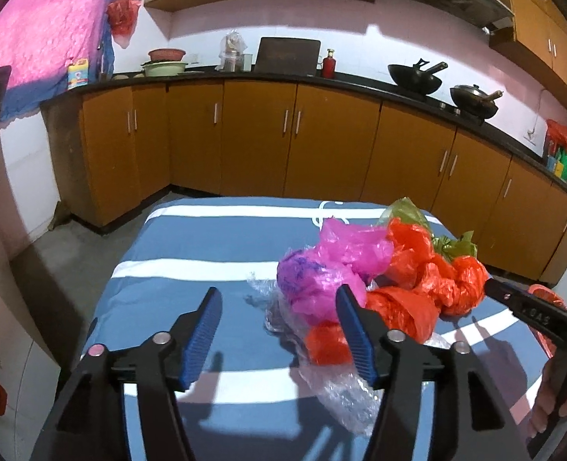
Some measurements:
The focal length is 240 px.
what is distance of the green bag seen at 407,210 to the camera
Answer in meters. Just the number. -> 0.310
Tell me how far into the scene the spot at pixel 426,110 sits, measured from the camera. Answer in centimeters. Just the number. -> 79.1
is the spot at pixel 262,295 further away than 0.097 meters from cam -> Yes.
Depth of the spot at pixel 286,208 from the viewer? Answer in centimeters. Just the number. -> 38.9
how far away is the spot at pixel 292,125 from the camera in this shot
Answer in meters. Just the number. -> 1.021
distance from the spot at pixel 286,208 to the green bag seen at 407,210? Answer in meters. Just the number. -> 0.193
